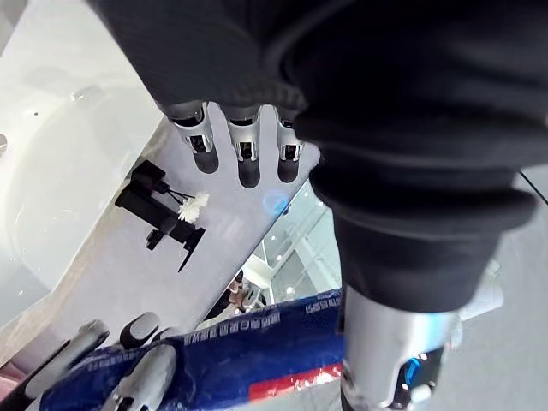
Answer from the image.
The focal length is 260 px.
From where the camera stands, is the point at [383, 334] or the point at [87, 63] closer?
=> The point at [383, 334].
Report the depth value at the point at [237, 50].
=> 6.2 centimetres.
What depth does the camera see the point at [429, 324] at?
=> 6.2 centimetres.
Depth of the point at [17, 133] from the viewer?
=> 34.9 centimetres.
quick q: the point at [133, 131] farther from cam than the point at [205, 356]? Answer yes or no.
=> Yes.
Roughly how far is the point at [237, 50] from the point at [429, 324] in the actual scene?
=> 8.1 centimetres.
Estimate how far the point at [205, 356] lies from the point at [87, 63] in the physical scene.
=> 38.9 centimetres.
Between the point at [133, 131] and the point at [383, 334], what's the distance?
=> 46.3 centimetres.
